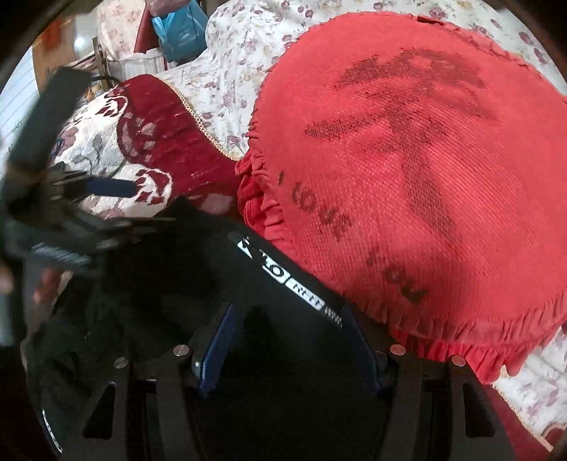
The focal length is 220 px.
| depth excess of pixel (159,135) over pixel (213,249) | 11.9 centimeters |
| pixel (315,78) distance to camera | 12.7 centimeters |
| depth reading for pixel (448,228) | 9.2 centimeters |
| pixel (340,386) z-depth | 11.8 centimeters |
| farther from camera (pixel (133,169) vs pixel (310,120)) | pixel (133,169) |
